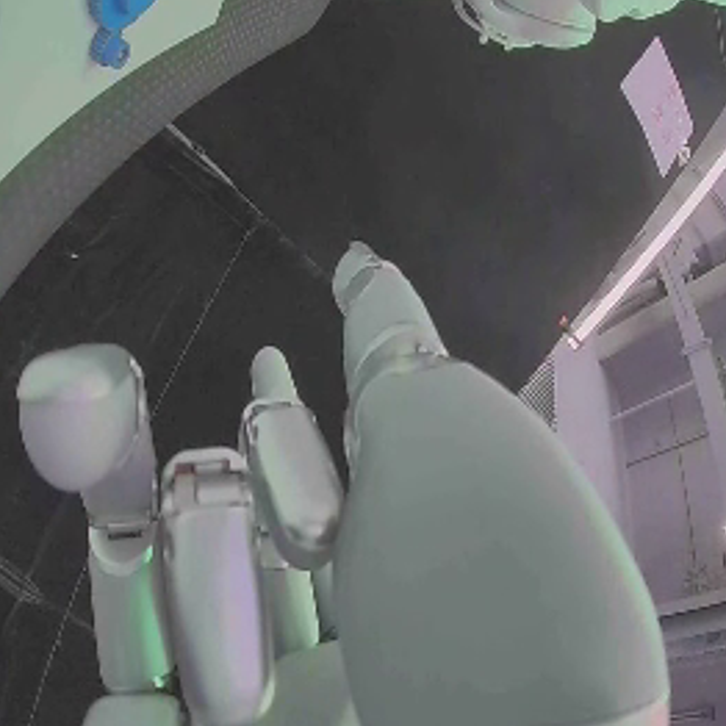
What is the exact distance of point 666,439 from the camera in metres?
2.252

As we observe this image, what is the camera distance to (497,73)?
828mm

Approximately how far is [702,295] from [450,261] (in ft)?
8.901

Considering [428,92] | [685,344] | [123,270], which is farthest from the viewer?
[685,344]

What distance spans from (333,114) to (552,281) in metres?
0.764

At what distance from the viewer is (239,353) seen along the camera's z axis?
32.34 inches

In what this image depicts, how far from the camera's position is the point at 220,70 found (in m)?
0.391

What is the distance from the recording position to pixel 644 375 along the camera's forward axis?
96.50 inches

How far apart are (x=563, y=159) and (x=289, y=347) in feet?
2.832

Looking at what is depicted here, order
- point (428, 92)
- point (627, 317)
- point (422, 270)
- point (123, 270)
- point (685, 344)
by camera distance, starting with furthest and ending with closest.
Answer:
point (627, 317) > point (685, 344) > point (422, 270) > point (428, 92) > point (123, 270)

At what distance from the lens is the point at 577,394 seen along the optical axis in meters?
2.252

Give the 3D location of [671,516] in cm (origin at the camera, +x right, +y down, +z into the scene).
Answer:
(225.2, 84.4, 204.1)

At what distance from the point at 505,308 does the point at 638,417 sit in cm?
222.4

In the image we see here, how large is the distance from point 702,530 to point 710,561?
0.622ft

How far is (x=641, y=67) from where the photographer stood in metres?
0.791

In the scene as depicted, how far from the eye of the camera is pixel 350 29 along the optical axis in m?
0.774

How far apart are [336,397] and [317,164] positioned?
0.481 m

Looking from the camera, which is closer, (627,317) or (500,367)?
(500,367)

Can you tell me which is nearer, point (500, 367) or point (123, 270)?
point (123, 270)

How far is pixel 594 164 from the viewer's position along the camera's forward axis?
928 millimetres

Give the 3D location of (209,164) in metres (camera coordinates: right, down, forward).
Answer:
(-0.384, -0.402, 0.857)

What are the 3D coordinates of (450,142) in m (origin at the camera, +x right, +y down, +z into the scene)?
(0.221, -0.465, 0.907)

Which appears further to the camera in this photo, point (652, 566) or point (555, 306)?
point (652, 566)
